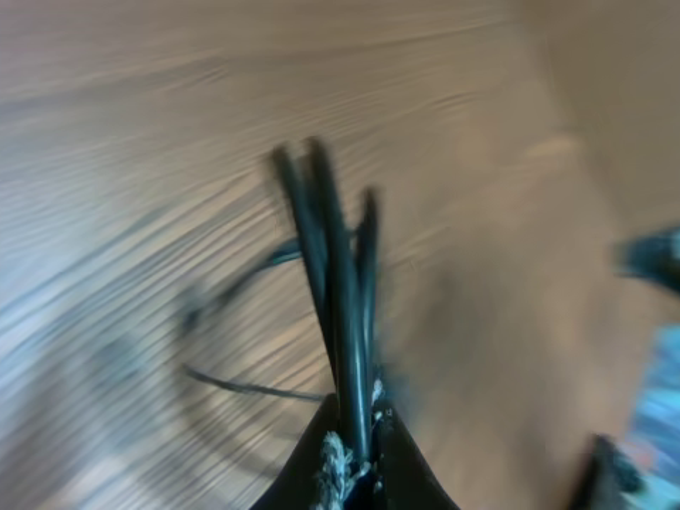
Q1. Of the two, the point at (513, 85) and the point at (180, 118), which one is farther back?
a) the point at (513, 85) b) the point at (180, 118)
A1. a) the point at (513, 85)

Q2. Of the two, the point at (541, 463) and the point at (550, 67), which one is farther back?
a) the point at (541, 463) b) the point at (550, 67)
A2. b) the point at (550, 67)

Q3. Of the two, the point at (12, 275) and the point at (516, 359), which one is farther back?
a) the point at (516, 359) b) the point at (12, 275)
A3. a) the point at (516, 359)

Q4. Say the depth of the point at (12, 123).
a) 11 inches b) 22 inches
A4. a) 11 inches

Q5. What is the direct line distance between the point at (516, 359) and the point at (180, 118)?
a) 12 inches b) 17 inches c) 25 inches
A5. b) 17 inches

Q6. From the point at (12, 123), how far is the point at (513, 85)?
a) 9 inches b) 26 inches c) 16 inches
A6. b) 26 inches

